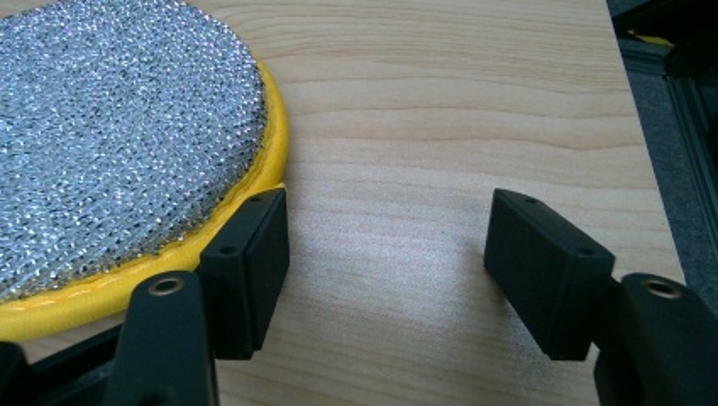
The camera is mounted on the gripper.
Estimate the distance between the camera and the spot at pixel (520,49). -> about 6.2 inches
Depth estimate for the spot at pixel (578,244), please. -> about 2.7 inches
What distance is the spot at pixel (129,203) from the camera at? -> about 3.7 inches
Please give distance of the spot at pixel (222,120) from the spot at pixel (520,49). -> about 5.0 inches
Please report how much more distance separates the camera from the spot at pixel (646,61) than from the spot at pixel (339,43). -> about 40.5 inches
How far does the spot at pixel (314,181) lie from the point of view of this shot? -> about 5.0 inches
